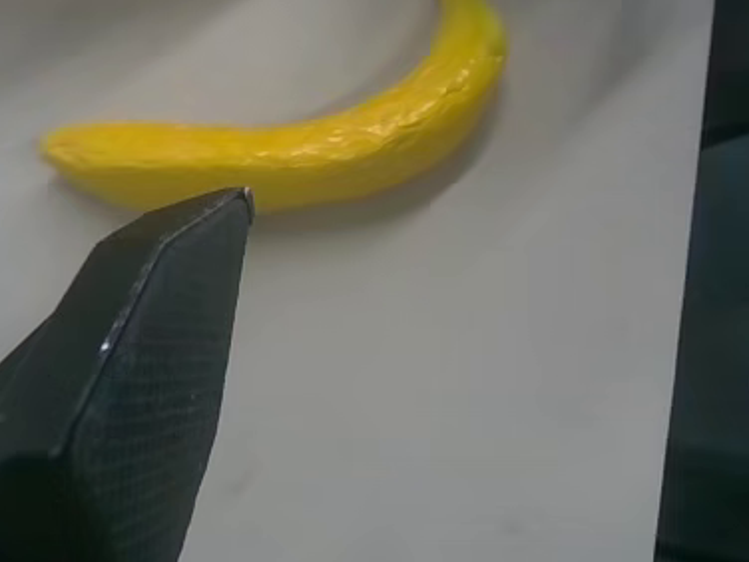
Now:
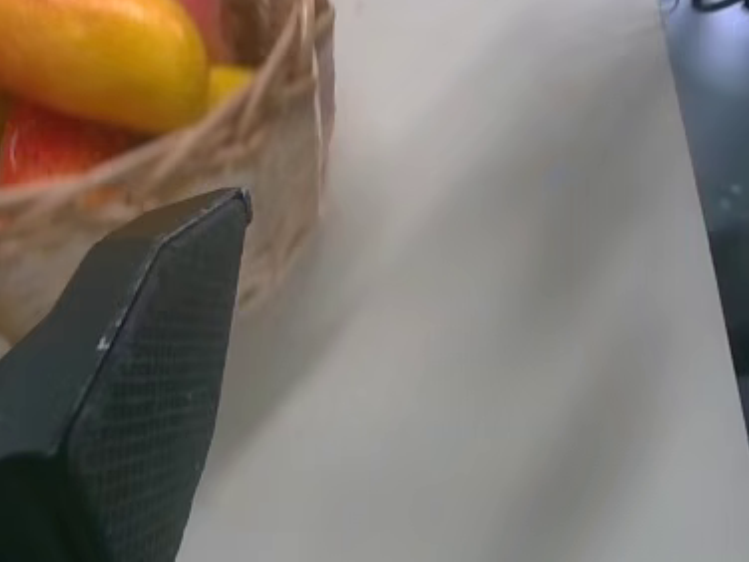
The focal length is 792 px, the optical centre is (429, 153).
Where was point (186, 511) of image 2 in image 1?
on the gripper
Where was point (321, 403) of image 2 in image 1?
out of view
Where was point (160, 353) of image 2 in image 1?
on the gripper
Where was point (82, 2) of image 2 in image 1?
out of view
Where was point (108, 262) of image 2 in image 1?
on the gripper
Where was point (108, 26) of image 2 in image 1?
out of view
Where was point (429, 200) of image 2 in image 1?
out of view
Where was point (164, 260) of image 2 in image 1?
on the gripper
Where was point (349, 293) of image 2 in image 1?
out of view
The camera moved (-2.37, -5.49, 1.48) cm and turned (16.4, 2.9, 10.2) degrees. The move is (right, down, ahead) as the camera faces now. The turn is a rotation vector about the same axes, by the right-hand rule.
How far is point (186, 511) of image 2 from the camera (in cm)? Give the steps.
Same point in image 1: it moves with the camera, so can't triangulate
Depth ≈ 7.5 cm
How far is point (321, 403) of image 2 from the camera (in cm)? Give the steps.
Same point in image 1: out of view, so can't triangulate
Depth ≈ 26.4 cm
